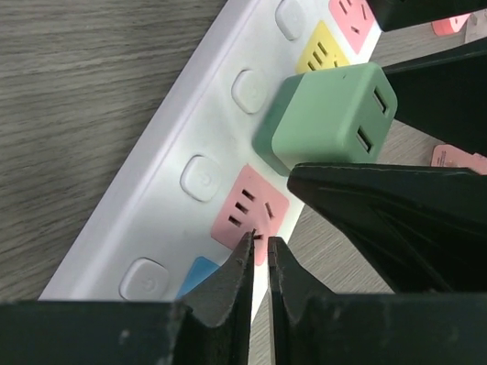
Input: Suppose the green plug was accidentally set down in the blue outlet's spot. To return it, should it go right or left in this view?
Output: right
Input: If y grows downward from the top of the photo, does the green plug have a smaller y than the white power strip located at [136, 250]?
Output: yes
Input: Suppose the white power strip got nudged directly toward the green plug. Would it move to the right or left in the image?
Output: right
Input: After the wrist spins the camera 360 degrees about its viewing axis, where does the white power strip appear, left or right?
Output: left
